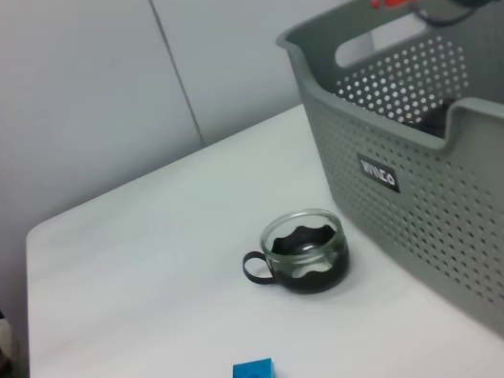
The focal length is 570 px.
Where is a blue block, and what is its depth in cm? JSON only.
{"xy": [255, 376], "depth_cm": 44.3}
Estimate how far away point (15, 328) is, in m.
0.91
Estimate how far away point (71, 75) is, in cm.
79.9
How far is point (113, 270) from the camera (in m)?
0.67
